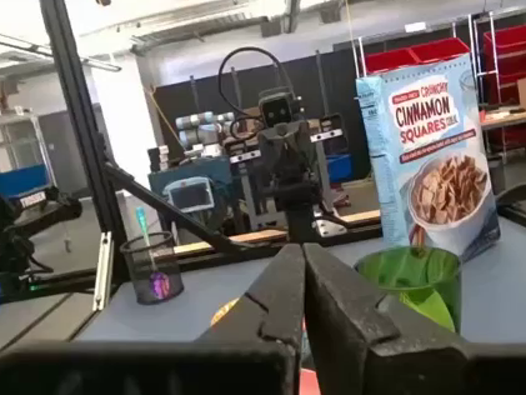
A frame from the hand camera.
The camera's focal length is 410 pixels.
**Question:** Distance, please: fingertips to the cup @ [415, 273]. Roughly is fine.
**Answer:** About 31 cm

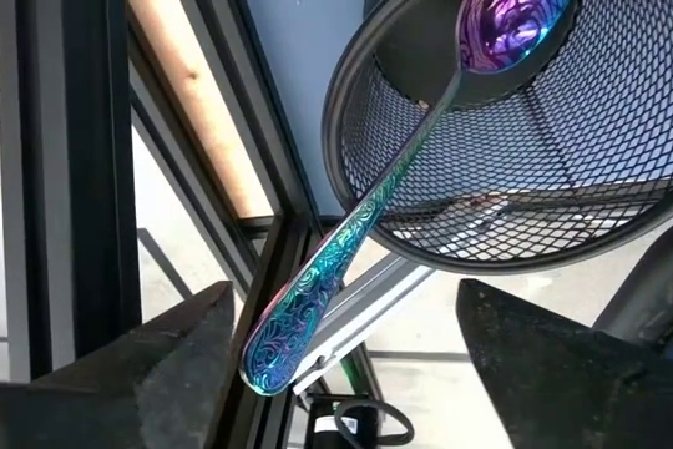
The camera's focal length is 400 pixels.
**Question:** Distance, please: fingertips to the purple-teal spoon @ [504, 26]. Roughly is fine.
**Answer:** About 12 cm

